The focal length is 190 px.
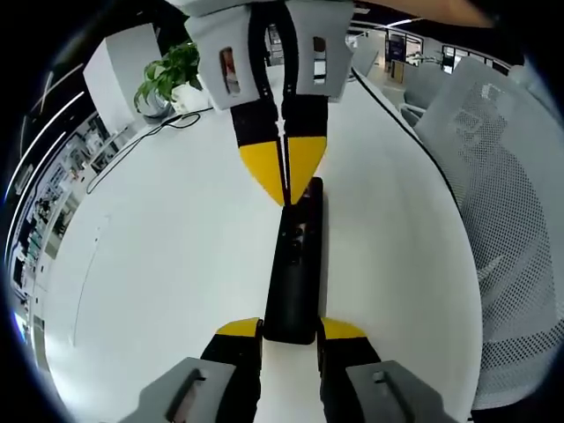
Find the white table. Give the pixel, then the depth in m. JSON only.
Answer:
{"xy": [159, 264], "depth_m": 0.172}

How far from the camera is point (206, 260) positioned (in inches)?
6.64

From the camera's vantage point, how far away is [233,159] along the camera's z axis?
0.845ft

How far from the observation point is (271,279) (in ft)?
0.448

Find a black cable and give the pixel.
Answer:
[132, 145]

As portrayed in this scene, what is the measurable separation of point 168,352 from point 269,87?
22.5 cm

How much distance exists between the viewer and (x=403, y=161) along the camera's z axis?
213 millimetres

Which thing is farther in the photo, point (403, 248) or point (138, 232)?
point (138, 232)

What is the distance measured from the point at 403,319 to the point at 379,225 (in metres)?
0.090

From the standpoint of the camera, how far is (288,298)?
0.411 ft

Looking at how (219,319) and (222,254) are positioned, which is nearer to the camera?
(219,319)

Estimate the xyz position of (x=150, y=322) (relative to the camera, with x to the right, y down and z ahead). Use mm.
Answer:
(-150, 101, 134)

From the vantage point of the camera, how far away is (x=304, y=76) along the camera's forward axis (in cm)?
7.0

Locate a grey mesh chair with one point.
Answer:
(502,220)

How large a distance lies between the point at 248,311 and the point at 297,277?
0.052 meters

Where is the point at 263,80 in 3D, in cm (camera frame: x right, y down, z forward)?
(-1.6, -7.7, 7.5)

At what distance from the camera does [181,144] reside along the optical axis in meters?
0.339

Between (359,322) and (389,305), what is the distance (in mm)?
29

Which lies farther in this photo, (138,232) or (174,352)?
(138,232)

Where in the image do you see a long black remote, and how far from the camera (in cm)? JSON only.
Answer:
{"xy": [295, 256], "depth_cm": 14.1}

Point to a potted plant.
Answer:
(167, 79)

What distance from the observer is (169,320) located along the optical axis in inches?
5.34
